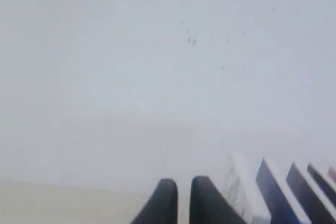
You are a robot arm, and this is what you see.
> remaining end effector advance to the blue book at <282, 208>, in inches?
7.7 inches
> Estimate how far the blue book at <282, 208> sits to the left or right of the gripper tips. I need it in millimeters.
95 millimeters to the right
